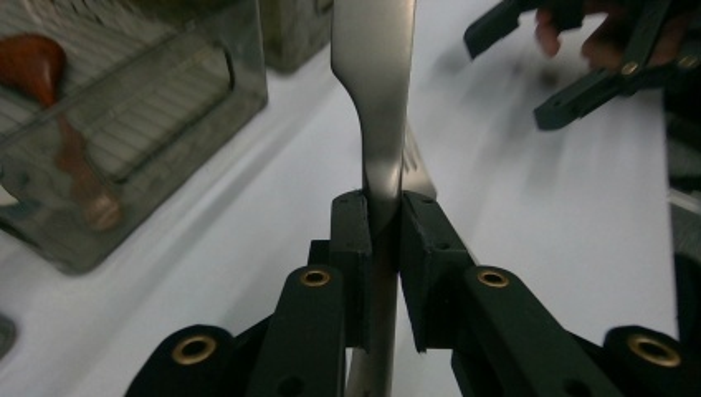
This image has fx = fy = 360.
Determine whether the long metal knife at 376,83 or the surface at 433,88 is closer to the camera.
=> The nearer one is the long metal knife at 376,83.
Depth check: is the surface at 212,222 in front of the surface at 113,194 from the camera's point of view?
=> no
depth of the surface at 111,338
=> I'd say 15.0 cm.
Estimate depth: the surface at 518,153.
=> Close to 24.0 cm.
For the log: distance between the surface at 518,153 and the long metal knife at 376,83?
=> Around 18.2 cm.
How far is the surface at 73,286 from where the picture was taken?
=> That's 16.1 cm.
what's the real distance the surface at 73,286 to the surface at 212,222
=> Somewhere around 6.5 cm.
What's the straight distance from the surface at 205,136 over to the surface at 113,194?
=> Looks like 5.6 cm.
